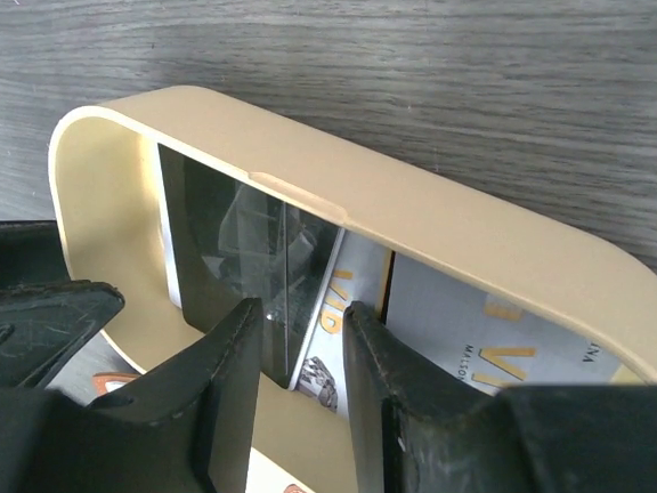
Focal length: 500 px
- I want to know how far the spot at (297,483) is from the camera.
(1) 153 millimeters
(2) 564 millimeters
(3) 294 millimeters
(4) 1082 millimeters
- (1)
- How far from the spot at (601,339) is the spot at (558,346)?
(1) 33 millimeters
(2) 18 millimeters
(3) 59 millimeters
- (1)
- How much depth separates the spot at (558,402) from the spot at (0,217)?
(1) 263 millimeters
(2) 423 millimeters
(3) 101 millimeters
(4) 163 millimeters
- (1)
